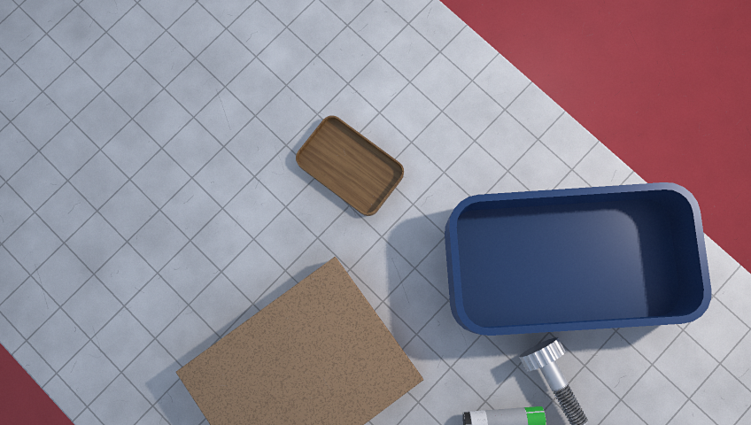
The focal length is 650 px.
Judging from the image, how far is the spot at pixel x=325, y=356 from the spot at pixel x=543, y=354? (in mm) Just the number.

188

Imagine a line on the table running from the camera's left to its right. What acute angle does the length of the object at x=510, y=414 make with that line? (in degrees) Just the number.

4

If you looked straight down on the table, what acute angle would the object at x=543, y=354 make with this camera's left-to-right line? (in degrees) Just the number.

63

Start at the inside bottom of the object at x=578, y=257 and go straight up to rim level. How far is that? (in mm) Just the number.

47

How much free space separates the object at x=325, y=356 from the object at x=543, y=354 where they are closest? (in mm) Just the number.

87

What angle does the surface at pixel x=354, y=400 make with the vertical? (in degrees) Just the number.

90

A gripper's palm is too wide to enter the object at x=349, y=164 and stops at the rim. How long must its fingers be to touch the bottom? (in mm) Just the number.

8

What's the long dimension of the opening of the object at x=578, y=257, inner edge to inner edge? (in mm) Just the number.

202

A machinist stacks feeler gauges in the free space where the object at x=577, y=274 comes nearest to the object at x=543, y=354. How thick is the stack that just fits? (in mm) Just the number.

6

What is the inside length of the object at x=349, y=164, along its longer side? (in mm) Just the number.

91

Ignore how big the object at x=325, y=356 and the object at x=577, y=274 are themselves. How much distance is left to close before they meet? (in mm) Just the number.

55

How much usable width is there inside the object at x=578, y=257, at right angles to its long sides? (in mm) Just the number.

108

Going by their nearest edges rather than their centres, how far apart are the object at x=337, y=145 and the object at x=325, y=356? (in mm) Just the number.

48

